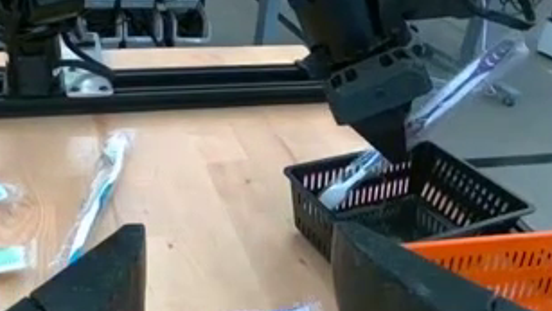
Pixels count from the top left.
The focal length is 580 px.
From the lens, pixel 407,257 is about 9 cm away.
Seen from the camera, pixel 232,60 lies further off than pixel 356,83 by about 39 cm.
Comparing pixel 180,234 with pixel 29,90, the nearer to the camera is pixel 180,234.
The additional distance from the camera to pixel 549,223, beyond pixel 459,270, is 171 cm.
